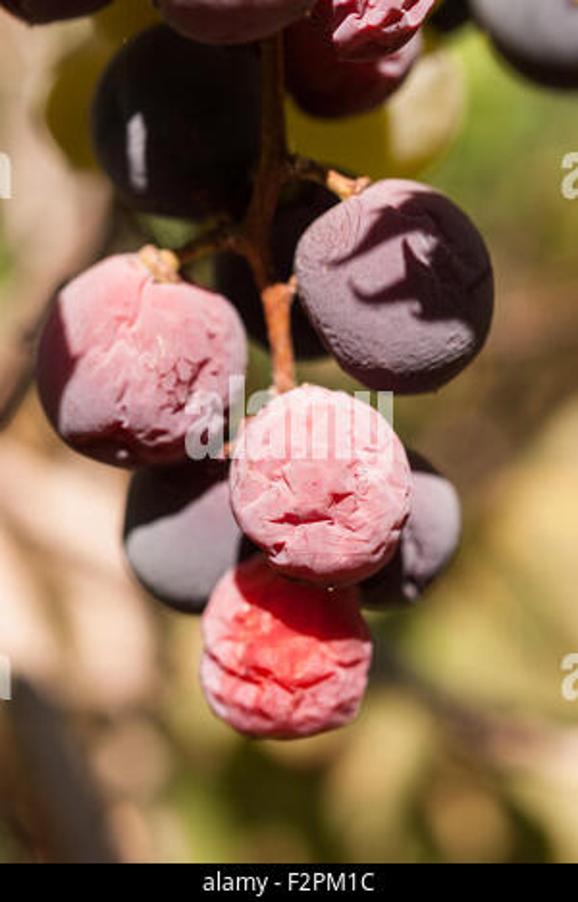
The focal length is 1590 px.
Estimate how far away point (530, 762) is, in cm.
19.8
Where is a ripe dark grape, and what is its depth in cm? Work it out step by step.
Location: (397, 286)
Edge pixels: (361, 195), (438, 388)
Apparent size = sqrt((438 - 361)^2 + (388 - 195)^2) = 208 px
Actual size: about 1.5 cm
Distance from the camera = focal length * actual size / apparent size = 1590 * 1.5 / 208 = 11.5 cm
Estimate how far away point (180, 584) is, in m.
0.132
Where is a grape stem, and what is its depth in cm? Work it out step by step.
Location: (266, 212)
Edge pixels: (274, 386), (278, 35)
Apparent size = sqrt((278 - 274)^2 + (386 - 35)^2) = 351 px
Actual size: about 2.7 cm
Distance from the camera = focal length * actual size / apparent size = 1590 * 2.7 / 351 = 12.2 cm
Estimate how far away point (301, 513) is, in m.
0.114
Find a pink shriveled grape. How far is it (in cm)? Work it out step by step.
Location: (135, 363)
Edge pixels: (54, 426), (222, 297)
Apparent size = sqrt((222 - 54)^2 + (426 - 297)^2) = 212 px
Actual size: about 1.6 cm
Distance from the camera = focal length * actual size / apparent size = 1590 * 1.6 / 212 = 12.0 cm
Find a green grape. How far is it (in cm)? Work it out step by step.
Location: (390, 126)
Edge pixels: (303, 155), (463, 99)
Apparent size = sqrt((463 - 303)^2 + (155 - 99)^2) = 170 px
Actual size: about 1.6 cm
Distance from the camera = focal length * actual size / apparent size = 1590 * 1.6 / 170 = 15.0 cm
